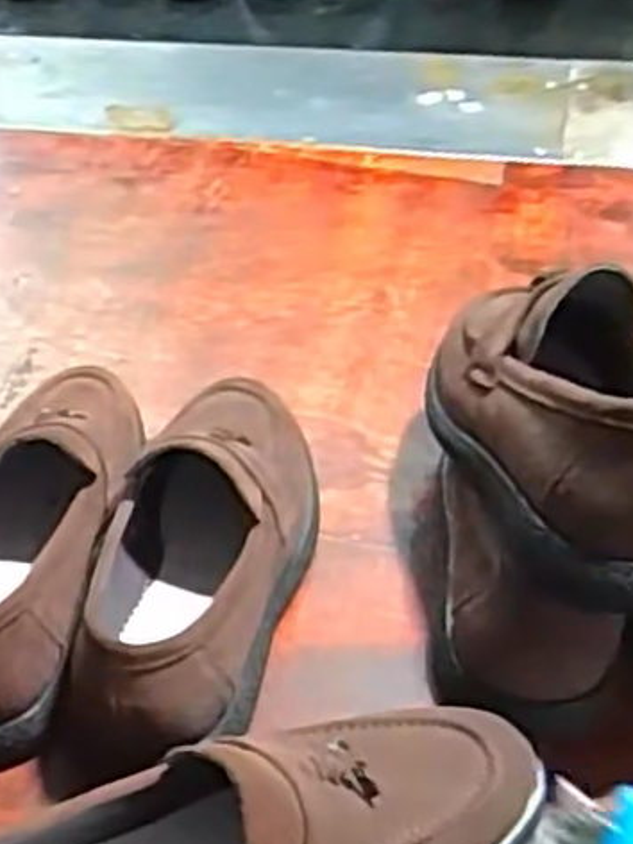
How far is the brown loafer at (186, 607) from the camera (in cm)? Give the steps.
Opposite edges: (239, 378), (85, 785)
Actual size: about 22.2 cm
Size in the image = sqrt((239 - 85)^2 + (785 - 378)^2) = 435 px
Focal length: about 1090 px
Depth = focal length * actual size / size in the image = 1090 * 22.2 / 435 = 55.6 cm
